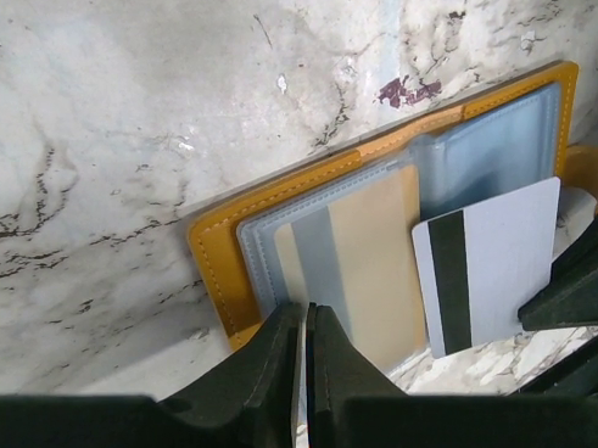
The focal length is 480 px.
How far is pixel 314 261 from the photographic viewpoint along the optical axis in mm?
148

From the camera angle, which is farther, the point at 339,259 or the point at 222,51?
the point at 339,259

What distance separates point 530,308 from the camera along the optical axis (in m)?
0.196

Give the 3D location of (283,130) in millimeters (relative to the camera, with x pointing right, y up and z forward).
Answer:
(-4, 26, 138)

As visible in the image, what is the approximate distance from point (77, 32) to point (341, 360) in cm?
8.8

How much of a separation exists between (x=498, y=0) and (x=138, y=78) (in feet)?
0.388

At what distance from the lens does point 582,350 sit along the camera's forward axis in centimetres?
34.4

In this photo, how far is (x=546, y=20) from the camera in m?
0.171

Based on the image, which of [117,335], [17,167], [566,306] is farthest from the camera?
[566,306]

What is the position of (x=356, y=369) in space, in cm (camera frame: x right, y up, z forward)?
(1.1, -2.8, 8.9)

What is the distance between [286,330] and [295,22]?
79 millimetres

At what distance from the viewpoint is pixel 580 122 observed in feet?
0.680

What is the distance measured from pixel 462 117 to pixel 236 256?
0.089 meters

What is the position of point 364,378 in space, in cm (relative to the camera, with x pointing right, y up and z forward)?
(1.2, -2.8, 8.4)

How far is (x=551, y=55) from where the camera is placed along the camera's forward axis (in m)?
0.180

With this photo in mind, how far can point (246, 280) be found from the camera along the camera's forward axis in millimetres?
145

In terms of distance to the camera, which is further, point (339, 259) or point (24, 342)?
point (339, 259)

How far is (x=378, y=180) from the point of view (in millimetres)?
149

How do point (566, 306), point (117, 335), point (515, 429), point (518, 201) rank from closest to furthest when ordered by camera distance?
point (515, 429)
point (117, 335)
point (518, 201)
point (566, 306)

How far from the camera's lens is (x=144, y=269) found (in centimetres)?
13.4

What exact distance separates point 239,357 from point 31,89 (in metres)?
0.072

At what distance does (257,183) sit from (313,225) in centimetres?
2.1
